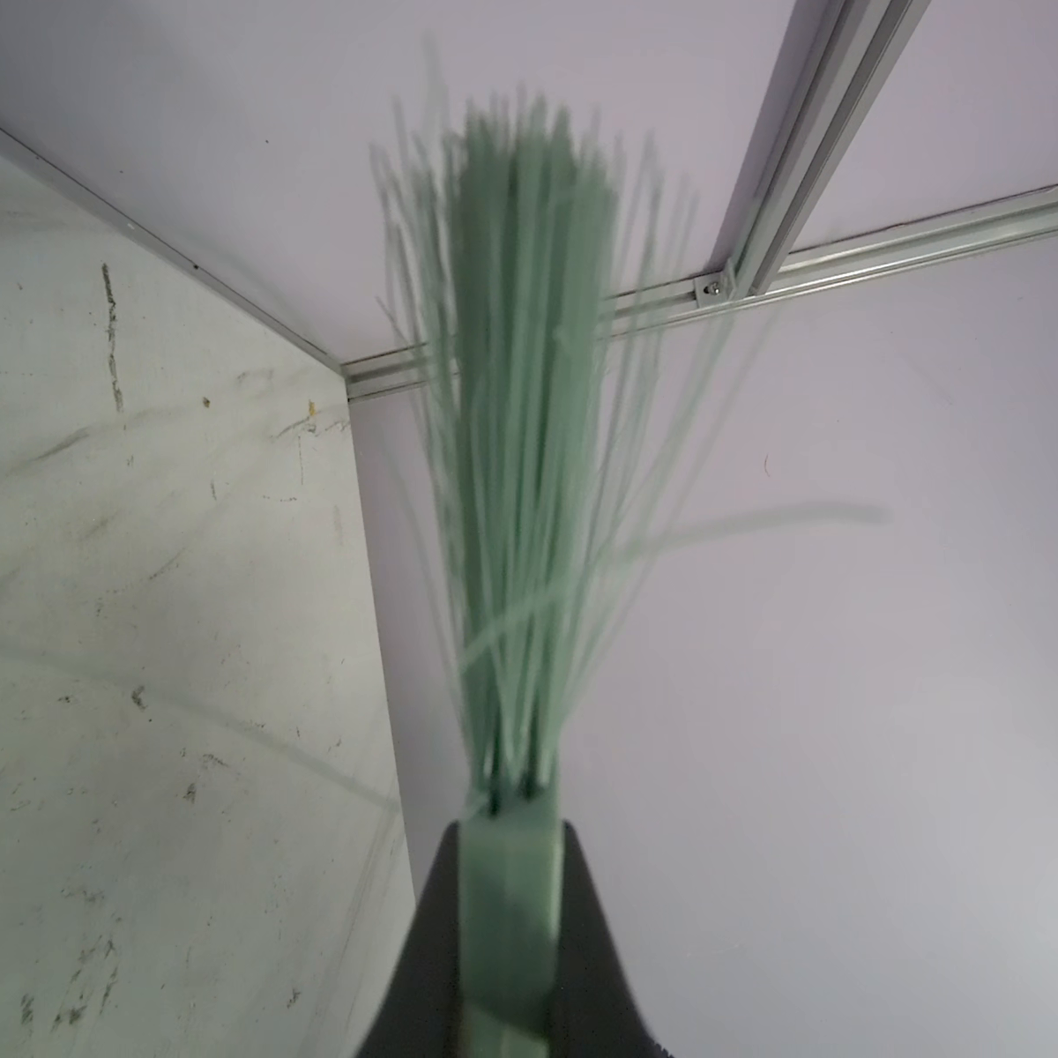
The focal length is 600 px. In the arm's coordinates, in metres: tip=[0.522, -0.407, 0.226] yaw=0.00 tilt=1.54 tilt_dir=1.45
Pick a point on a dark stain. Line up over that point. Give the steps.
Dark stain: at (118, 380)
Spot straight below the gripper: left of the image
Error right in the image ≈ -0.033 m (as if seen from straight overhead; perspective puts the point's pixel right of the landing spot)
Error up in the image ≈ 0.233 m
Image right, in the arm's axes = (cos(yaw), sin(yaw)) = (cos(0.00), sin(0.00)) = (1.000, 0.000)
Image up, in the arm's axes = (-sin(yaw), cos(yaw)) = (0.000, 1.000)
Move = error right × image right + error up × image up = -0.033 × (1.000, 0.000) + 0.233 × (0.000, 1.000) = (-0.033, 0.233) m
New position = tip + move = (0.522, -0.407) + (-0.033, 0.233) = (0.489, -0.174) m
Length of the move = √((-0.033)² + 0.233²) = 0.235 m
Lined up before the move (within 0.02 m)? 0.235 ≥ 0.02, so no
